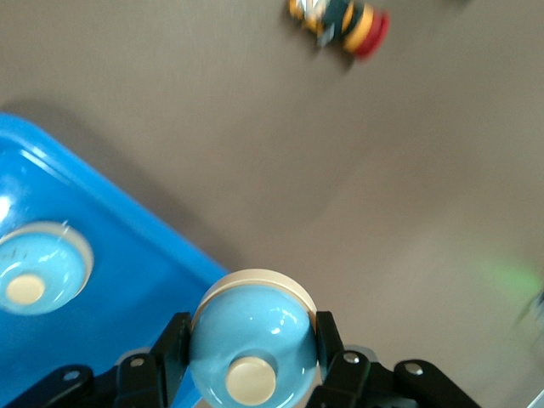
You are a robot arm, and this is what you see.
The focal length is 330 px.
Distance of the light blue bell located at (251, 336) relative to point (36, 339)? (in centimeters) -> 23.0 centimetres
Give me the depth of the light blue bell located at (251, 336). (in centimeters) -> 13.1 centimetres
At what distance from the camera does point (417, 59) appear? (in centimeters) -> 31.1 centimetres
